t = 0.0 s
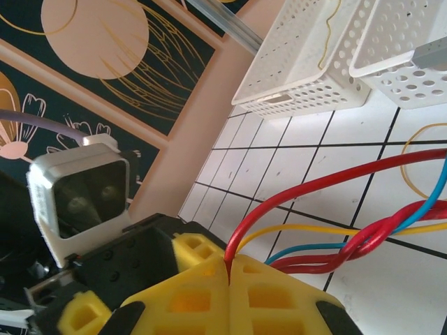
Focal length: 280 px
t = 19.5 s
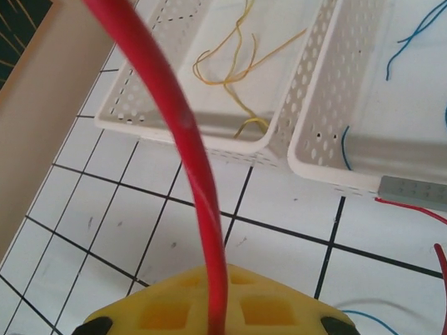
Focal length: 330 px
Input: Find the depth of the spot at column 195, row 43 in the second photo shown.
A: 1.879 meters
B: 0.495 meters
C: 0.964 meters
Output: B
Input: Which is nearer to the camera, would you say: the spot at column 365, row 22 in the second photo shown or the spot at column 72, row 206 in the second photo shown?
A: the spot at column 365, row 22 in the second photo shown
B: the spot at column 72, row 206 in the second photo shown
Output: A
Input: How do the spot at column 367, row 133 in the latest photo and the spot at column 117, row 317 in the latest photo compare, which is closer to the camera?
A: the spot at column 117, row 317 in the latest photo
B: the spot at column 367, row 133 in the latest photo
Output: A
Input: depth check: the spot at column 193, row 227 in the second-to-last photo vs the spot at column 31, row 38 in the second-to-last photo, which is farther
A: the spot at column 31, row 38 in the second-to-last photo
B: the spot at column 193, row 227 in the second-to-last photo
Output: A
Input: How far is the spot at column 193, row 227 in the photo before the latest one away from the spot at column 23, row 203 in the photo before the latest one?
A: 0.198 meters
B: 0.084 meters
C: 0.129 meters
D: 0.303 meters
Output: C
